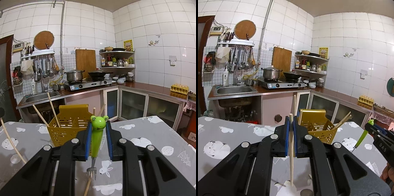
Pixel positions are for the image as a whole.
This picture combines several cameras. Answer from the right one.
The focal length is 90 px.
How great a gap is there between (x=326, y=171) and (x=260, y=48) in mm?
1635

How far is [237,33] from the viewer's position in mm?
946

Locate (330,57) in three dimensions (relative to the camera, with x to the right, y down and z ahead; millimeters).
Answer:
(780, -893, 1857)

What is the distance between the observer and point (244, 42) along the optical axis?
41.86 inches

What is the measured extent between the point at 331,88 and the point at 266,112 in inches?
57.38

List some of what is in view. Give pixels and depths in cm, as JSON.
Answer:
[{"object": "sink", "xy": [235, 90], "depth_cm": 93.6}, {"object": "pale wooden chopstick", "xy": [291, 150], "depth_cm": 10.6}, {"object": "grey patterned table", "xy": [215, 136], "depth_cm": 26.6}, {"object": "wok", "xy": [292, 75], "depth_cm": 148.9}, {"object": "yellow slotted utensil basket", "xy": [321, 128], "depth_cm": 37.1}]

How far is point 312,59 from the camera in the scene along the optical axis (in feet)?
6.35

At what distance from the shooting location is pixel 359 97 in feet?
4.24

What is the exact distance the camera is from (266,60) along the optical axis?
1495mm

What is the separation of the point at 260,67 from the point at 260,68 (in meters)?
0.02

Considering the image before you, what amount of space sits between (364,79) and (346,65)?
1.538 feet

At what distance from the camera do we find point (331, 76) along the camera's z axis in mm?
1918

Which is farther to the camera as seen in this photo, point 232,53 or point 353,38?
point 353,38

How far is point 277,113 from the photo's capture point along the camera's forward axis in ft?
4.40

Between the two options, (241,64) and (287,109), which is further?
(287,109)

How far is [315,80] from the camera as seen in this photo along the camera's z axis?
2.08m

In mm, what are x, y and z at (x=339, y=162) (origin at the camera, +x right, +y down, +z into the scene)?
(29, 42, 44)

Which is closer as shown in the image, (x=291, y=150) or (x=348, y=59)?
(x=291, y=150)
